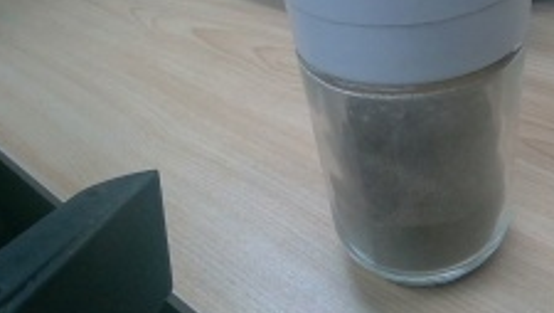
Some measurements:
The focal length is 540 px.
Compare the depth of the spot at pixel (97, 250) and the white-capped grinder @ (412, 67); which is closer to the camera? Tell me briefly. It may not be in the frame, in which case answer 'can't see it'.
Closer: the spot at pixel (97, 250)
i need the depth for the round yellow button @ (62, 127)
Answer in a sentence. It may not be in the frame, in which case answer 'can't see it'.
can't see it
Let me know the depth of the spot at pixel (439, 260). Tell me briefly.
Close to 15 cm.
What's the camera's distance to the spot at pixel (434, 282)? Tell me briefly.
Around 16 cm.
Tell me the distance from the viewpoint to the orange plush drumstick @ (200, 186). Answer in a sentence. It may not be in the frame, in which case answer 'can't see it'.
can't see it
